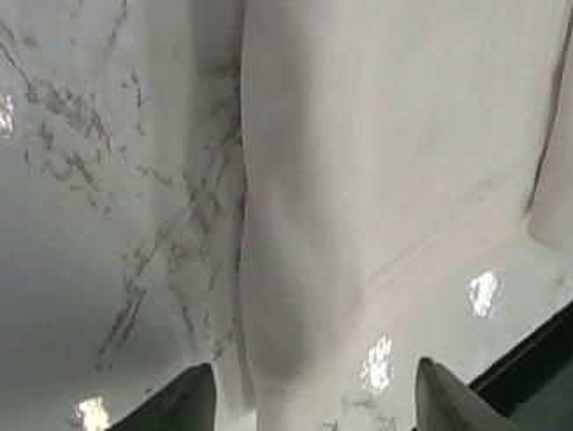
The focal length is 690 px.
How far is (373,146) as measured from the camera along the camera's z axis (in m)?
0.17

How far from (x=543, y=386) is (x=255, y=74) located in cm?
23.2

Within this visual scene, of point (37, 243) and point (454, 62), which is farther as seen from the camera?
point (454, 62)

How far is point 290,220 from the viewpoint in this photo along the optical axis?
0.14 meters

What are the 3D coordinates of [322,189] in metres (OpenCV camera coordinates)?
(0.007, -0.005, 0.140)

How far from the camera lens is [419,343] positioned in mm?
218

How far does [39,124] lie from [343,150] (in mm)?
58

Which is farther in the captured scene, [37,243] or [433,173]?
[433,173]

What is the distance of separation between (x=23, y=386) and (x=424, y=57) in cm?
11.8

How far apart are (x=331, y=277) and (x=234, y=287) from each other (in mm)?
23

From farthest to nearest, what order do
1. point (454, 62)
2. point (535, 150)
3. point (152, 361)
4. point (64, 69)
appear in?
point (535, 150) → point (454, 62) → point (152, 361) → point (64, 69)

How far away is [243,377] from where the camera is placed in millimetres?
168

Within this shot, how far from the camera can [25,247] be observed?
0.12m

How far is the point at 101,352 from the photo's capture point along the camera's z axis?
0.14m

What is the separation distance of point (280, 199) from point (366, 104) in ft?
0.12

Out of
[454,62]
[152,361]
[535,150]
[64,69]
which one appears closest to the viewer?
[64,69]

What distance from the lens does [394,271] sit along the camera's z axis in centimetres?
19.4

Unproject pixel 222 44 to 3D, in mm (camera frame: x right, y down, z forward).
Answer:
(-12, -32, 136)

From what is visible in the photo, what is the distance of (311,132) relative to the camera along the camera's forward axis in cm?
13.5

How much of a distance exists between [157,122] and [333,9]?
3.8cm

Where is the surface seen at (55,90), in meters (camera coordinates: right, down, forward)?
(-0.038, -0.020, 0.117)

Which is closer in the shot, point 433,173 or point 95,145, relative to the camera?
point 95,145

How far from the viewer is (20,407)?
12.9cm
